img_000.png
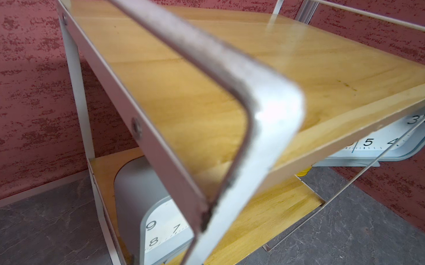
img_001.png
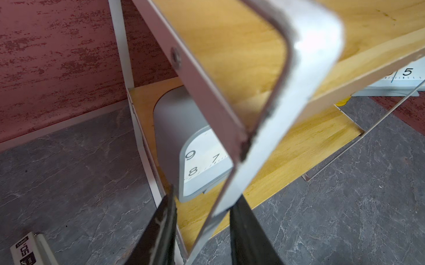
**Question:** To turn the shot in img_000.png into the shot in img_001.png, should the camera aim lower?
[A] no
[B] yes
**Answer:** B

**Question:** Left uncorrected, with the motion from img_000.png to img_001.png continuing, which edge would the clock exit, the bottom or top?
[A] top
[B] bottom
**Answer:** A

